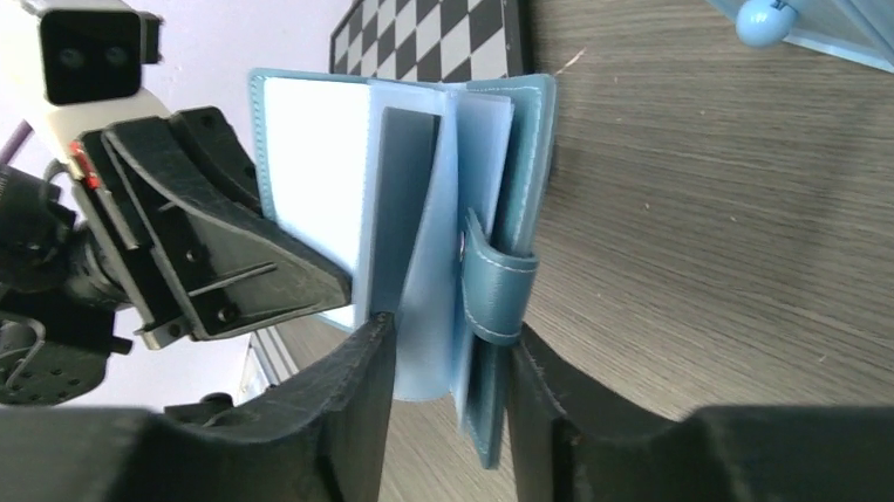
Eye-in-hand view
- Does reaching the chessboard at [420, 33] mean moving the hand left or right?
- left
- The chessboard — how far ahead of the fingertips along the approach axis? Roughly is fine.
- about 343 millimetres
